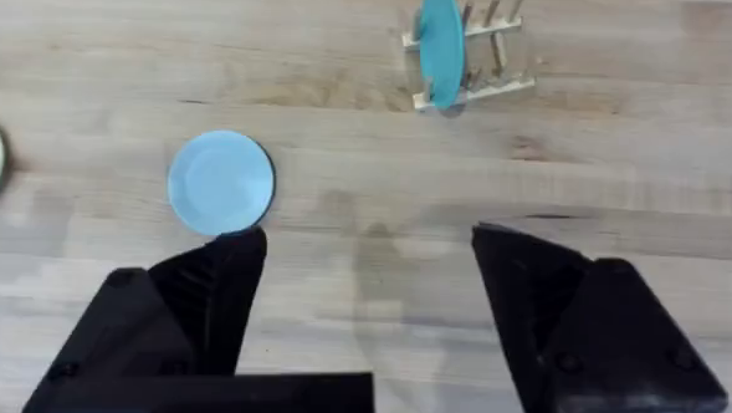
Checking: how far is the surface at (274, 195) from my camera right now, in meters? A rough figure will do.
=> 0.49 m
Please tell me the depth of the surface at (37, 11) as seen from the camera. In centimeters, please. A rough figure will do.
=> 52 cm
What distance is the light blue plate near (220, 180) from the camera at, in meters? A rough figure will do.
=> 0.49 m
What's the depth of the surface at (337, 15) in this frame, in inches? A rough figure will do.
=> 20 in
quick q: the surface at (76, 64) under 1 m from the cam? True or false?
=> true
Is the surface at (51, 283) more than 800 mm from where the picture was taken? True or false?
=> false
